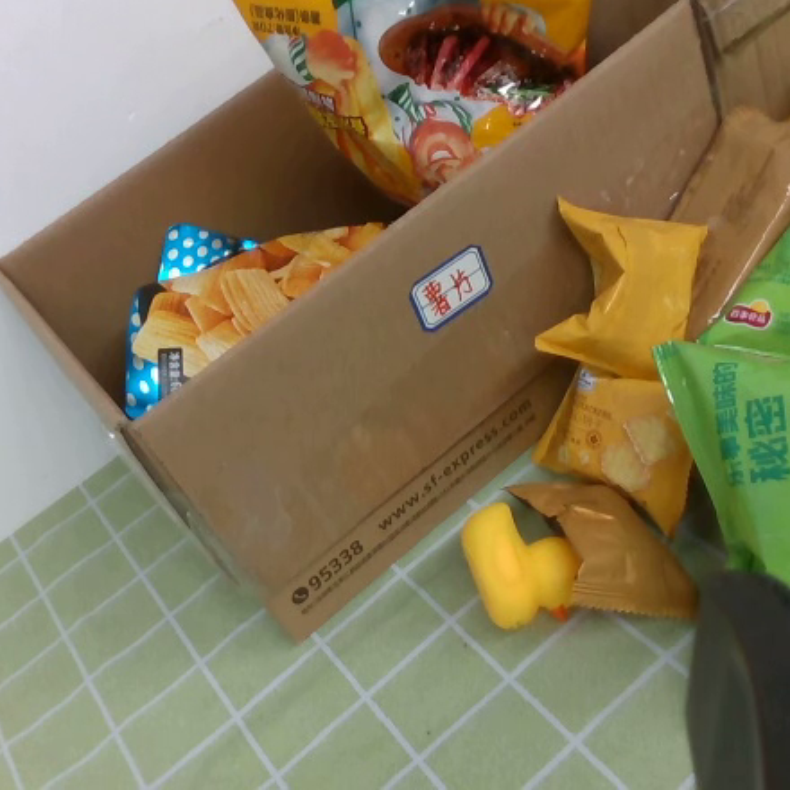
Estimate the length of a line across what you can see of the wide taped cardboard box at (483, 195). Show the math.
True span ≈ 30.0 cm
Endpoints: (136, 459), (697, 34)
Span in pixels = √((697 − 136)² + (459 − 34)²) = 704 px
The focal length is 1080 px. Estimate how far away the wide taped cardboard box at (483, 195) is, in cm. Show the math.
Distance = focal length × true span ÷ span in pixels = 1080 × 30.0 ÷ 704 = 46.0 cm
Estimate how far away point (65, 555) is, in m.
0.604
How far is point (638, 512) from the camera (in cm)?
45.2
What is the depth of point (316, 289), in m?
0.418
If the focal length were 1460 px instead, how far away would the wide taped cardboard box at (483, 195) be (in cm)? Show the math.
Distance = focal length × true span ÷ span in pixels = 1460 × 30.0 ÷ 704 = 62.2 cm
